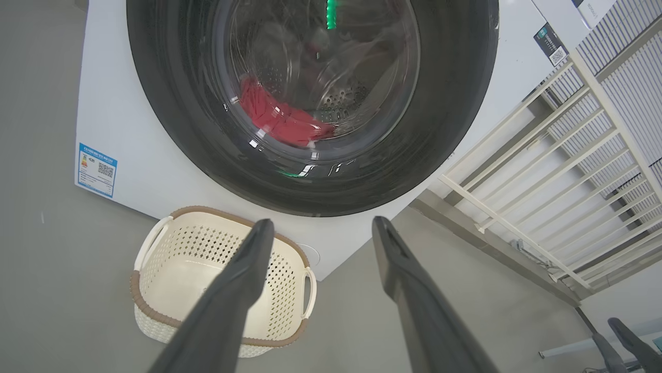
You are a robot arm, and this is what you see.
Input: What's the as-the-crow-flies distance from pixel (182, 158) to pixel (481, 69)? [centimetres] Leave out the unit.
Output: 49.9
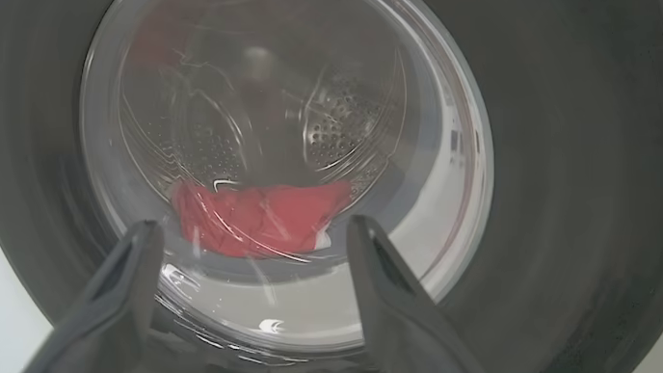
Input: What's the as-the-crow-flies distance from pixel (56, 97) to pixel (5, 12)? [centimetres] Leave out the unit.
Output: 7.1
